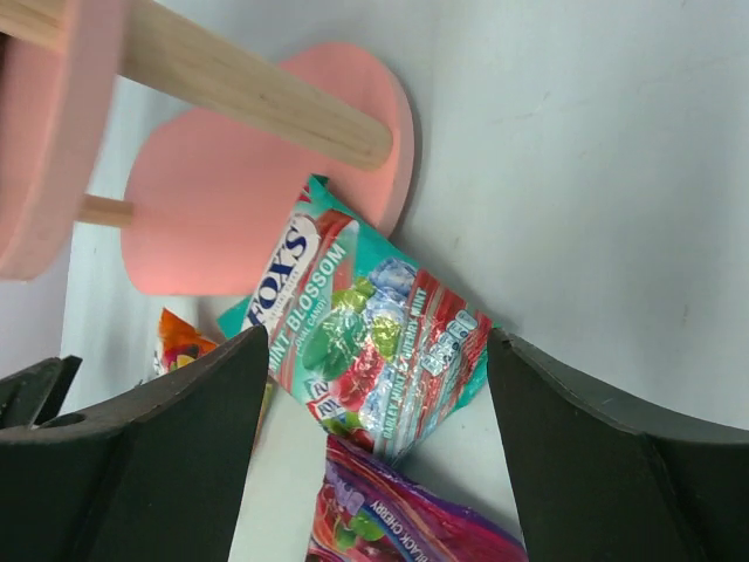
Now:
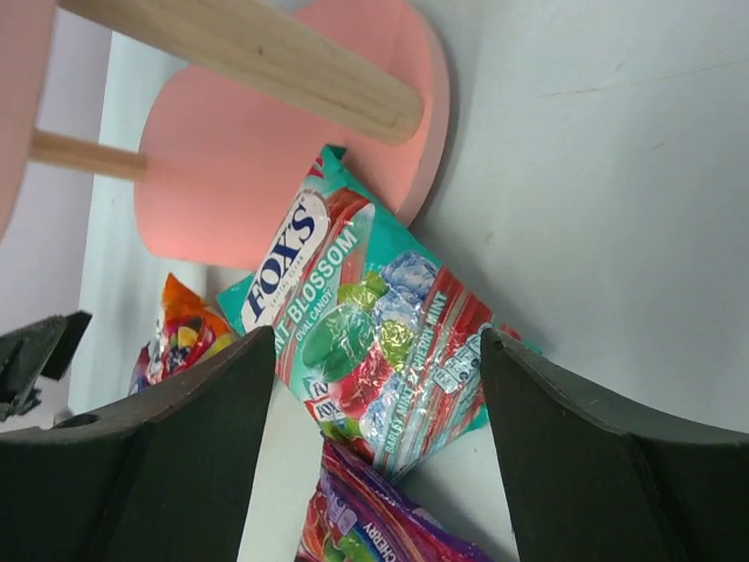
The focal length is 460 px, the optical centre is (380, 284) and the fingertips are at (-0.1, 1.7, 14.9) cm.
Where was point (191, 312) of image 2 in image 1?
[187, 341]
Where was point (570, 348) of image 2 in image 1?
[532, 326]
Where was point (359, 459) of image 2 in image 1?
[360, 449]
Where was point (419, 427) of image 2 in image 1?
[412, 411]
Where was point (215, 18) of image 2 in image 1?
[230, 72]
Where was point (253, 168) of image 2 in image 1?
[242, 202]
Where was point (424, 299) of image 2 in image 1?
[407, 295]
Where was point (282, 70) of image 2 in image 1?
[281, 111]
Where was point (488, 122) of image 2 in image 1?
[447, 146]
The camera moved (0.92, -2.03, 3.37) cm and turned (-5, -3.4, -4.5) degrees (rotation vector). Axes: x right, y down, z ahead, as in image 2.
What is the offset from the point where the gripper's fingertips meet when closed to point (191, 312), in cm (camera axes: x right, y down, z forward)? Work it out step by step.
Match in image 1: (187, 341)
Lens distortion: small
Without the rotation = (187, 341) rotated by (5, 3.4, 4.5) degrees = (217, 286)
Disparity in x = 217 - 191 = 26 px
Pixels from centre = 217 - 380 = -163 px
Depth = (focal length * move right - pixels from centre * move ahead) / disparity = (460 * 0.92 - (-163) * 3.37) / 26 = (423.2 - (-549.31)) / 26 = 972.51 / 26 = 37.4 cm
Right of the camera = (x - centre x) * depth / focal length = (191 - 380) * 37.4 / 460 = -15.4 cm
Down from the camera = (y - centre y) * depth / focal length = (312 - 284) * 37.4 / 460 = 2.3 cm
Offset = (right, down, depth) - fingertips = (-15.4, 2.3, 37.4) - (-0.1, 1.7, 14.9) = (-15.3, 0.6, 22.5) cm
Is that point where the fingertips would close? no
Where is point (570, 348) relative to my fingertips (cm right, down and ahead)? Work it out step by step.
Match in image 1: (532, 326)
Lens distortion: small
Without the rotation = (532, 326) rotated by (5, 3.4, 4.5) degrees = (560, 299)
Disparity in y = 299 - 348 = -49 px
Pixels from centre = 299 - 284 = 15 px
Depth = (focal length * move down - pixels from centre * move ahead) / disparity = (460 * (-2.03) - 15 * 3.37) / (-49) = (-933.8 - 50.55) / (-49) = -984.35 / (-49) = 20.1 cm
Right of the camera = (x - centre x) * depth / focal length = (570 - 380) * 20.1 / 460 = 8.3 cm
Down from the camera = (y - centre y) * depth / focal length = (348 - 284) * 20.1 / 460 = 2.8 cm
Offset = (right, down, depth) - fingertips = (8.3, 2.8, 20.1) - (-0.1, 1.7, 14.9) = (8.4, 1.1, 5.2) cm
Is that point where the fingertips would close? no
